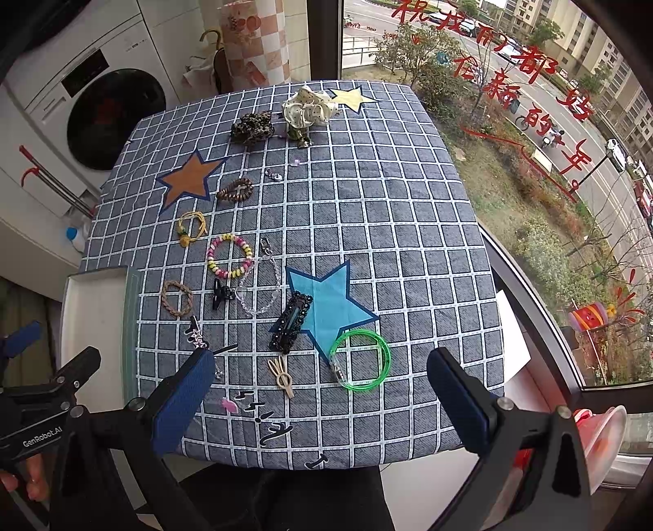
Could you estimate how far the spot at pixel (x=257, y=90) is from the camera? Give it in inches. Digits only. 19.2
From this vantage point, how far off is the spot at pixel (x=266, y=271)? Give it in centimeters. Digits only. 33.7
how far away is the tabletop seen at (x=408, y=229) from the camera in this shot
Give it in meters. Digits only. 0.353
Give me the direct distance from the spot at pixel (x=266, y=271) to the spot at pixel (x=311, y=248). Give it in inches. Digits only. 2.7
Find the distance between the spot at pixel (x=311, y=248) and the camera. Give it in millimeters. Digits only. 346
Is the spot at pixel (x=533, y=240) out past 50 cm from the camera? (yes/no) yes
